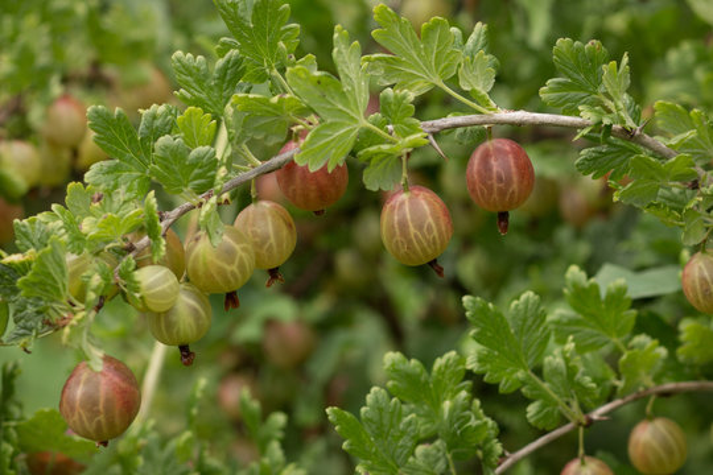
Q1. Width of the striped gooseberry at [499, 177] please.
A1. Approx. 19mm

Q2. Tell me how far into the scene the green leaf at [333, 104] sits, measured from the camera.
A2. Approx. 317mm

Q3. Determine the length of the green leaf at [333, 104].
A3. Approx. 36mm

